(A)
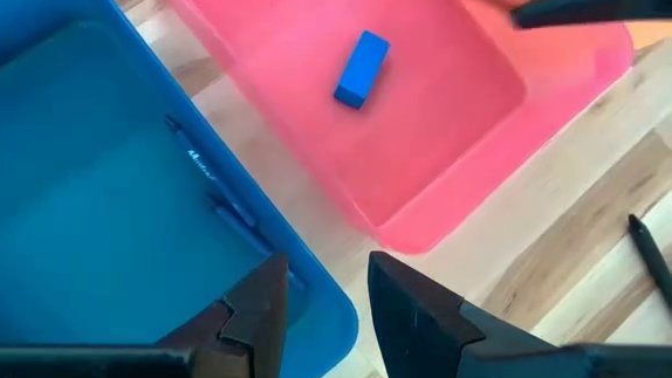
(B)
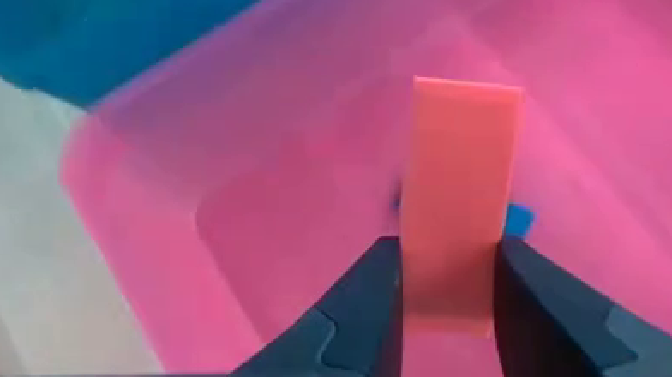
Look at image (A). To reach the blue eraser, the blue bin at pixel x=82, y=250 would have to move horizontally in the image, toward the right.
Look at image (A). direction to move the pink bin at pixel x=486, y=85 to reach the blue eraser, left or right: left
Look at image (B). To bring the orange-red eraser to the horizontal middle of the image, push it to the left.
